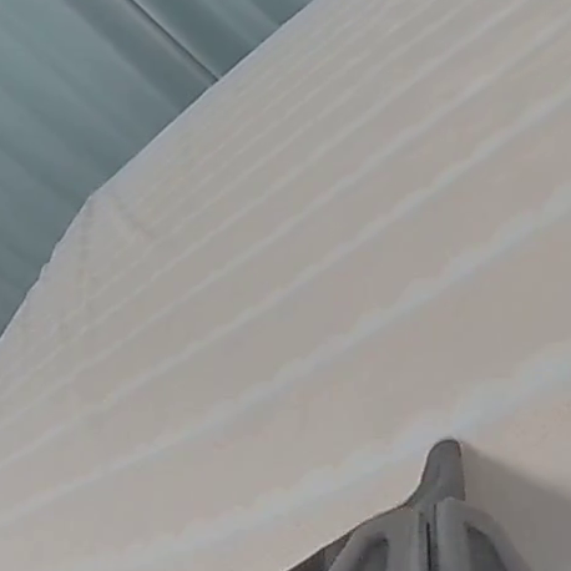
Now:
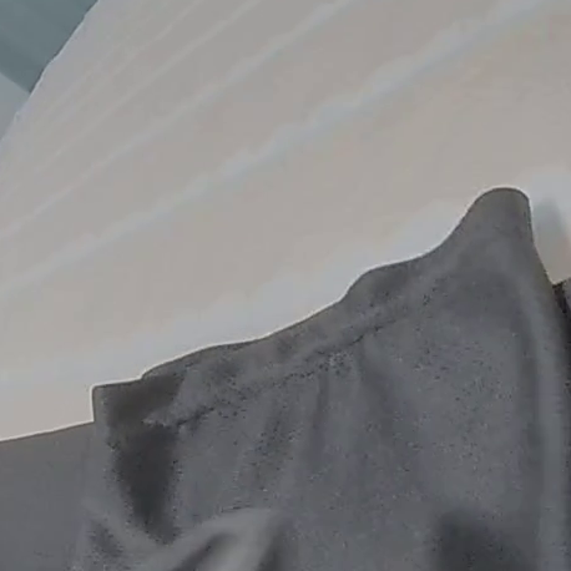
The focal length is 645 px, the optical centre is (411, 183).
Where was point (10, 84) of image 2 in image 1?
out of view
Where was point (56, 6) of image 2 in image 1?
out of view
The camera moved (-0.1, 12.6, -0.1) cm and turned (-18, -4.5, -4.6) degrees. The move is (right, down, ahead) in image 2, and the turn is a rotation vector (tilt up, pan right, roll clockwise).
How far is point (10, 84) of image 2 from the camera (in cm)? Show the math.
Match in image 1: out of view, so can't triangulate
Depth: about 224.1 cm
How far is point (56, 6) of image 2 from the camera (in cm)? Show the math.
Match in image 1: out of view, so can't triangulate
Depth: about 199.8 cm
